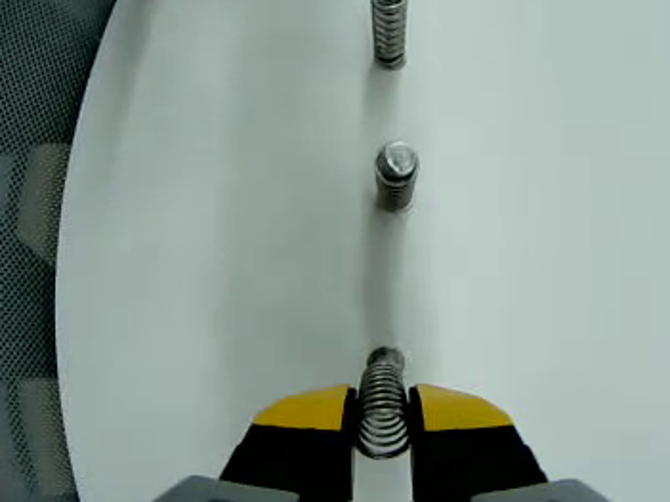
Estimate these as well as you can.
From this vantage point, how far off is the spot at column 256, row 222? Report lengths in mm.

About 201mm

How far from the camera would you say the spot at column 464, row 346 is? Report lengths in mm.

About 181mm

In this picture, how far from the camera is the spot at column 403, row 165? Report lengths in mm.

About 133mm

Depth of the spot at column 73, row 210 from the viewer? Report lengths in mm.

About 219mm

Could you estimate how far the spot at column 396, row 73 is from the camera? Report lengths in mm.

About 197mm

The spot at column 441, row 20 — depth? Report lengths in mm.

About 197mm

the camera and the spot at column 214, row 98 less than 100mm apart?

No

